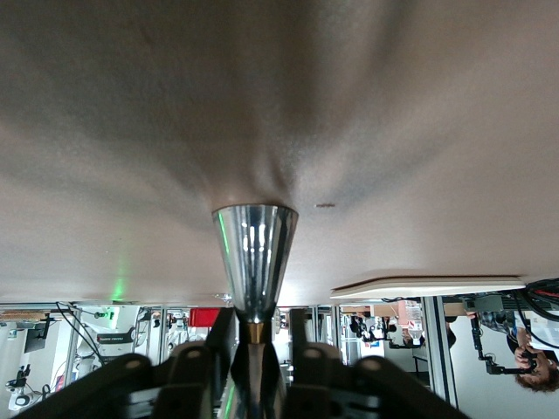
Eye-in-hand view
> Is the distance from the camera to the small metal cup located at [254, 252] smaller than the distance from the camera to the surface at [91, 156]? Return a boolean.
False
> The surface at [85, 216] is how far from the camera?
The surface at [85, 216] has a depth from the camera of 15.6 cm.
> How far into the scene is the surface at [128, 394], counting from the camera?
Seen from the camera, the surface at [128, 394] lies at a depth of 10.4 cm.
> From the camera, how far is the surface at [391, 235]?
The surface at [391, 235] sits 20.2 cm from the camera.
> Estimate how far from the lens the surface at [348, 243] is.
The surface at [348, 243] appears at a camera distance of 22.3 cm.
> Check if the surface at [456, 82] is closer to camera than the surface at [194, 347]. Return a boolean.
True
